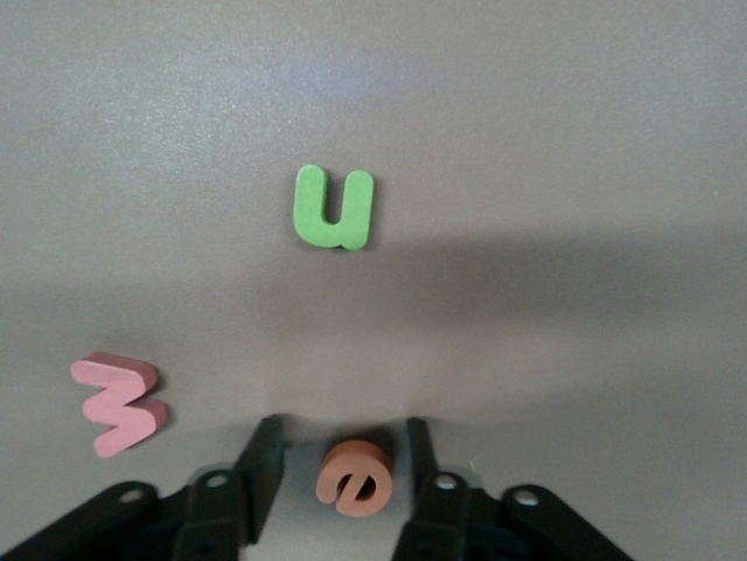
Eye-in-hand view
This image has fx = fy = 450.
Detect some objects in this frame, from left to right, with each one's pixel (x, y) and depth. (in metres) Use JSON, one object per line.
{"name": "pink foam letter", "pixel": [132, 417], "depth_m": 0.152}
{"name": "green foam letter u", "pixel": [351, 231], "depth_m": 0.138}

